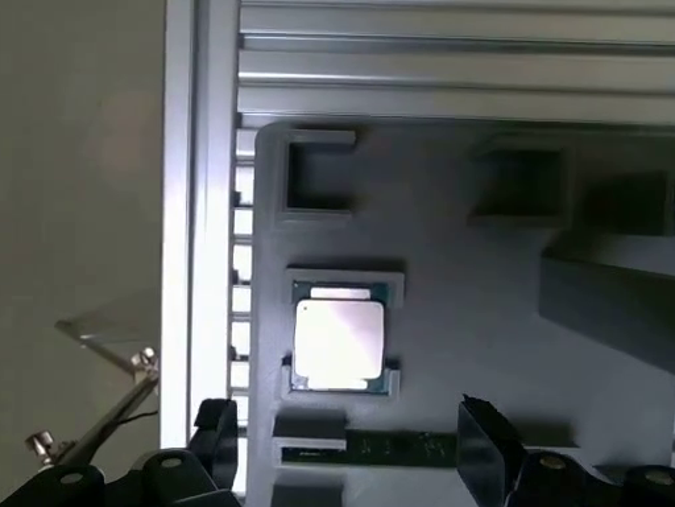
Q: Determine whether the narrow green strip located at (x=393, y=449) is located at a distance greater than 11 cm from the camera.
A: yes
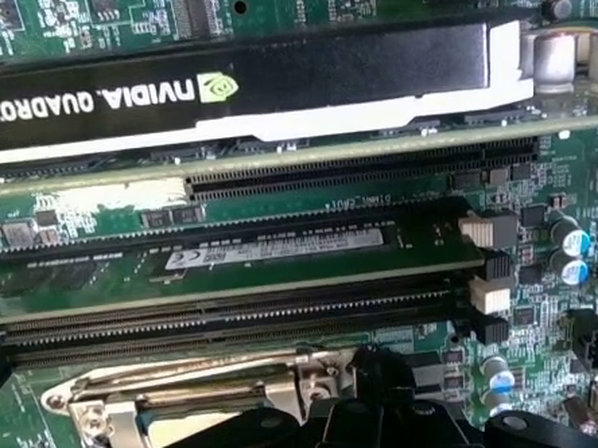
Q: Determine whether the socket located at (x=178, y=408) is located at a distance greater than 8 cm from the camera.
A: yes
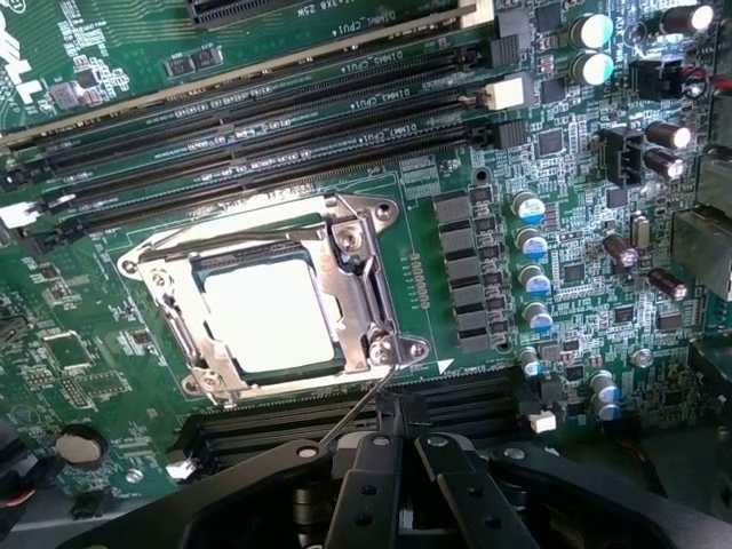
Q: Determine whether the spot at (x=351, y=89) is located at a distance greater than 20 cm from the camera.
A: no
